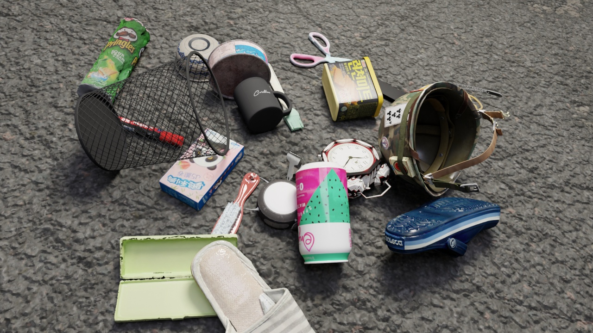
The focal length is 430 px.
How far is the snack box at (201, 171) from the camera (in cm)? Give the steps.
Edges: (230, 139), (180, 200)
Physical size ≈ 15.1 cm
Apparent size = √((230 - 180)² + (200 - 139)²) = 79 px
Distance = focal length × physical size / apparent size = 430 × 15.1 / 79 = 82.2 cm
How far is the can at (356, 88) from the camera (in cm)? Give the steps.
Edges: (347, 61), (357, 118)
Physical size ≈ 12.9 cm
Apparent size = √((357 - 347)² + (118 - 61)²) = 58 px
Distance = focal length × physical size / apparent size = 430 × 12.9 / 58 = 95.6 cm
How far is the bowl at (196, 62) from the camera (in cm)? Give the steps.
Edges: (197, 33), (197, 81)
Physical size ≈ 10.8 cm
Apparent size = 81 - 33 = 48 px
Distance = focal length × physical size / apparent size = 430 × 10.8 / 48 = 96.8 cm
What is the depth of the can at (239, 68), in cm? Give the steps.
Edges: (215, 77), (266, 54)
Physical size ≈ 11.8 cm
Apparent size = √((266 - 215)² + (77 - 54)²) = 56 px
Distance = focal length × physical size / apparent size = 430 × 11.8 / 56 = 90.6 cm
